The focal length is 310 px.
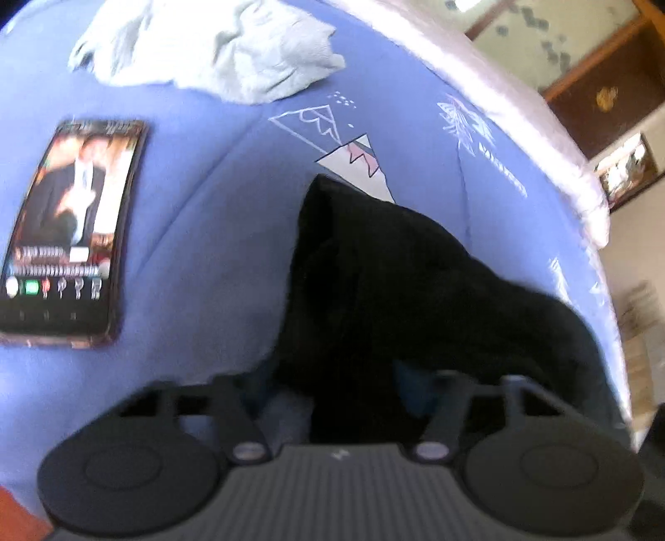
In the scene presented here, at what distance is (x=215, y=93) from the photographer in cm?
20.8

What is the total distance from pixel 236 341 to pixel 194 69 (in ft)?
0.723

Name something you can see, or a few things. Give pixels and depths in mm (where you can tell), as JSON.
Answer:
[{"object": "crumpled grey garment", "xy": [216, 54], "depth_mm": 189}, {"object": "blue bedspread", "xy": [208, 187], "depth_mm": 172}, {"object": "lit phone", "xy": [71, 233]}]

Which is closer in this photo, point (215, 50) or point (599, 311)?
point (215, 50)

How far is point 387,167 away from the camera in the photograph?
11.25 inches

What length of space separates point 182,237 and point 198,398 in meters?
0.102

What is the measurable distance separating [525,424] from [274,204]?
0.182m

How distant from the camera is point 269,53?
0.667 feet

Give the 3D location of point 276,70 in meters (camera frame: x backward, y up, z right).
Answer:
(-0.216, 0.186, -0.056)

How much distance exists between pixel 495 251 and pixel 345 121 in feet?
0.740

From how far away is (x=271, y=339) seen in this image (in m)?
0.157

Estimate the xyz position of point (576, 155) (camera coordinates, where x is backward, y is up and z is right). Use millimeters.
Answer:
(-791, 466, 836)

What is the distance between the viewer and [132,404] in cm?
7.2

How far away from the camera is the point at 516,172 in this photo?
575 millimetres

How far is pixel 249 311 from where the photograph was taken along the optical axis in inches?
6.14

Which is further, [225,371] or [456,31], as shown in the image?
[456,31]

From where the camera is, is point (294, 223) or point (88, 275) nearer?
point (88, 275)

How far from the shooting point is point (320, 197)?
0.639 feet
